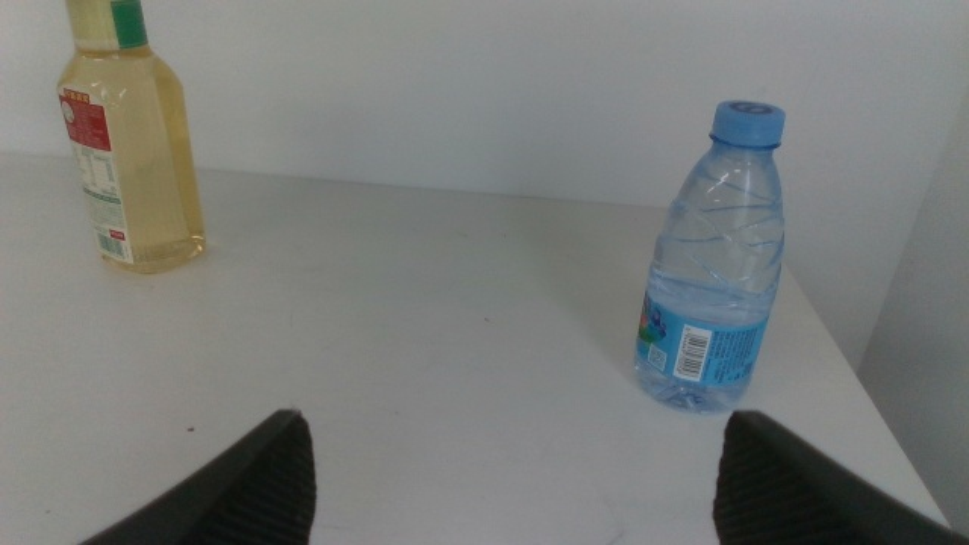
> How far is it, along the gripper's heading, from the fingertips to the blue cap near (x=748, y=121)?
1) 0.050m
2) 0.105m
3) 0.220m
3)
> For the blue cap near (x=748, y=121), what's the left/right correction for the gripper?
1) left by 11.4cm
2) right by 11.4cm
2)
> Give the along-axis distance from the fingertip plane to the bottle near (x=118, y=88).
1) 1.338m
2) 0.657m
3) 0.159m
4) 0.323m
4)
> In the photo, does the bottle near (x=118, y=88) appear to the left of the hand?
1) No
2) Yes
2)
